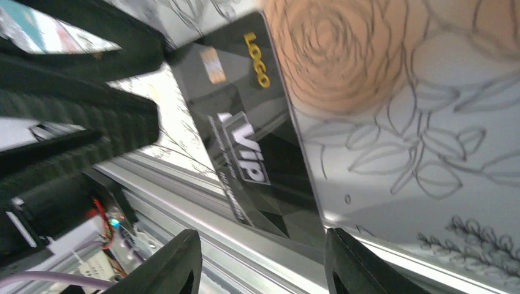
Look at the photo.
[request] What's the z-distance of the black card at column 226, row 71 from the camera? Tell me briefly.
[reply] Depth: 9 cm.
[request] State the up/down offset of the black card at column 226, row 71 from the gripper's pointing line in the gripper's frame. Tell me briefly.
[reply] 6 cm up in the tool frame.
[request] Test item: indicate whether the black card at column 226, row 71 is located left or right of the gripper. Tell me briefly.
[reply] My answer: left.
